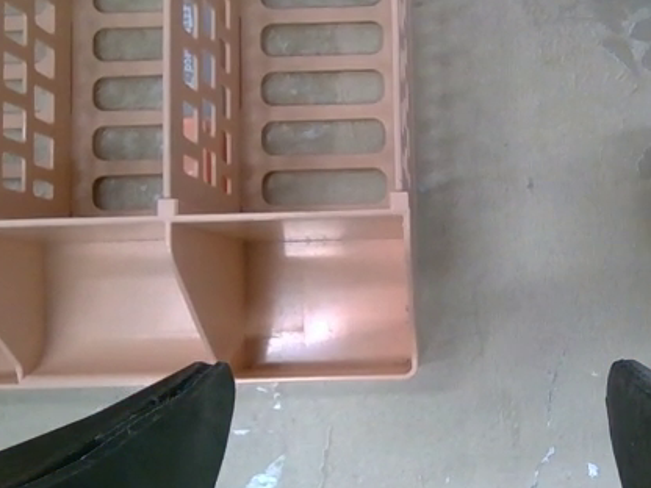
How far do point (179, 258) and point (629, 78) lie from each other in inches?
8.64

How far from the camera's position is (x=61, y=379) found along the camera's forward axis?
324 millimetres

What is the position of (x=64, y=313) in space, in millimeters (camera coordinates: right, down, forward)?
(-119, 33, 340)

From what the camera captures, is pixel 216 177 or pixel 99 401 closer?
pixel 216 177

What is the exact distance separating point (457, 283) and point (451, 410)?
0.06 m

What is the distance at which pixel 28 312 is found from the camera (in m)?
0.32

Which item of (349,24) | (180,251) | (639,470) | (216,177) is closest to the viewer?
(639,470)

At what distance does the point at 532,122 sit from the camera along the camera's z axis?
31.1cm

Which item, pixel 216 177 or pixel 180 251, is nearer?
pixel 180 251

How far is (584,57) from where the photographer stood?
12.15 inches

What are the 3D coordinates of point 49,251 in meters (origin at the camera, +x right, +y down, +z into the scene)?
(-0.126, 0.004, 0.342)

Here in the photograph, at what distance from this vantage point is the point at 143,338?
1.097ft

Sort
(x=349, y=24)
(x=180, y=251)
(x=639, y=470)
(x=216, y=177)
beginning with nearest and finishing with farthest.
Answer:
(x=639, y=470) < (x=180, y=251) < (x=216, y=177) < (x=349, y=24)

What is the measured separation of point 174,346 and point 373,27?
0.585 feet

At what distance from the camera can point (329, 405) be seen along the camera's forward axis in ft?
1.04

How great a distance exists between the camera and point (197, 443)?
0.438ft

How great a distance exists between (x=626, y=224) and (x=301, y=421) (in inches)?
7.05

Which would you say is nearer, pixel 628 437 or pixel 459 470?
pixel 628 437

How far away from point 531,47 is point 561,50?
1.4cm

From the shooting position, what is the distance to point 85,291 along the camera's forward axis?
34.0 cm

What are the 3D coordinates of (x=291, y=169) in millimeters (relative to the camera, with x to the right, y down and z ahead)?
(-14, -35, 327)

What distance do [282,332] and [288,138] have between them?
0.09m

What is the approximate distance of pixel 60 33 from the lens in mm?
344
